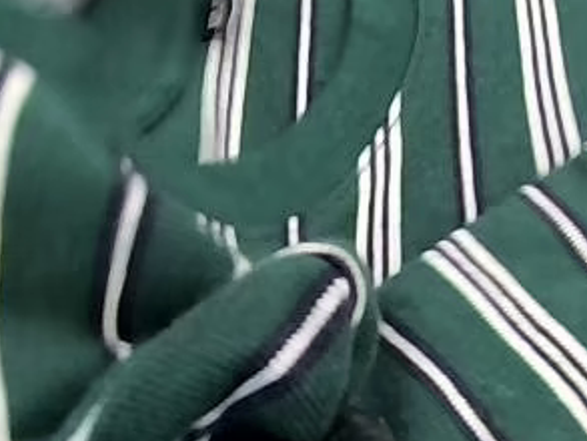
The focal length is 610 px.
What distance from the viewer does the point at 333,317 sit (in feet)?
0.24

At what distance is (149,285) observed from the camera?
0.08 m

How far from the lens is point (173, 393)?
0.229 ft

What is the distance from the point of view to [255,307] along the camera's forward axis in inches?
2.87

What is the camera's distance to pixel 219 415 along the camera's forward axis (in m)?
0.07

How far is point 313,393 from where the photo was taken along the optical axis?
70 mm

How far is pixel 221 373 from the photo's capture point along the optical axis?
0.229 feet

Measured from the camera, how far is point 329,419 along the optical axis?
7.0 cm

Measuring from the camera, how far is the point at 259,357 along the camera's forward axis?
0.229 feet
